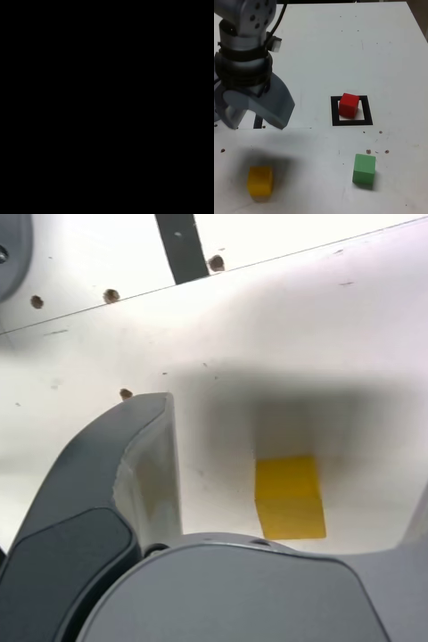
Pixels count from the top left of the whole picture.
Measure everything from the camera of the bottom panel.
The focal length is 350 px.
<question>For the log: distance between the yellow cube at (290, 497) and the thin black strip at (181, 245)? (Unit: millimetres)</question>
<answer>161 mm</answer>
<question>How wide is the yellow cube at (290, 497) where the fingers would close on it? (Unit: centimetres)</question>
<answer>4.0 cm</answer>
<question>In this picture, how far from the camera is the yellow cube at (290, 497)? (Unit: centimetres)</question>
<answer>21.9 cm</answer>
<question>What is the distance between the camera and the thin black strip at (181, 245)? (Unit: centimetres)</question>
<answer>18.5 cm</answer>
